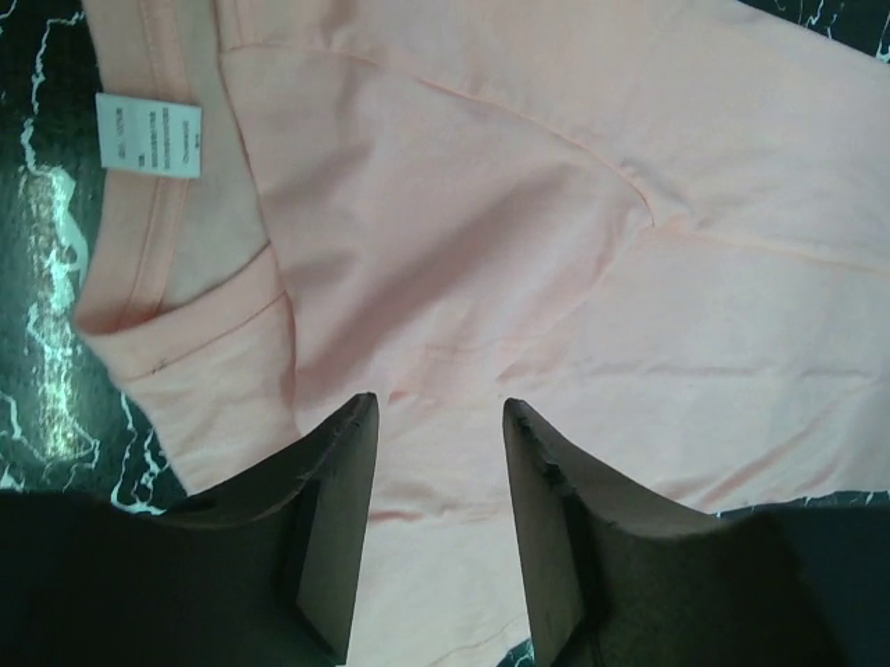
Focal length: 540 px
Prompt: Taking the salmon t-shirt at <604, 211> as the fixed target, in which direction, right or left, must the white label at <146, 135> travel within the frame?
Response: Right.

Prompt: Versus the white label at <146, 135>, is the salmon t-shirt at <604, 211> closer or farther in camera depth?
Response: Farther.

